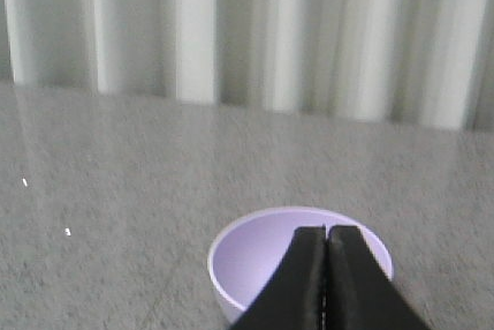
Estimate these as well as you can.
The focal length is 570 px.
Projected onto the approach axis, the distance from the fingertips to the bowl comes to 28.8 centimeters.
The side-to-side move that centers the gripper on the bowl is 6.0 centimeters left.
